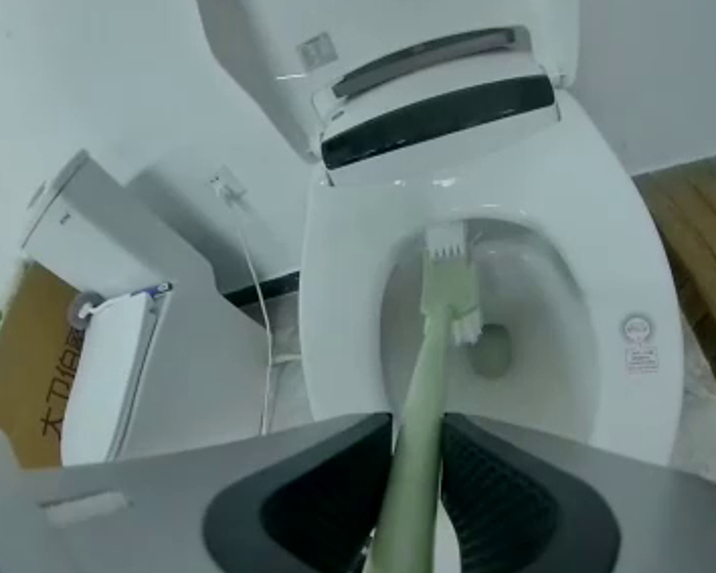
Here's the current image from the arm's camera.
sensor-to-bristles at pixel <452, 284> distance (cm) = 20.9
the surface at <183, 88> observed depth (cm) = 47.4
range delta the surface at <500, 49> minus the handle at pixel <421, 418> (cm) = 20.9
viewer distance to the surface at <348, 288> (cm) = 33.4
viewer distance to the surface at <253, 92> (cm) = 34.0
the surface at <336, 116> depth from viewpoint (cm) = 40.0
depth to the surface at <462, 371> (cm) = 48.0
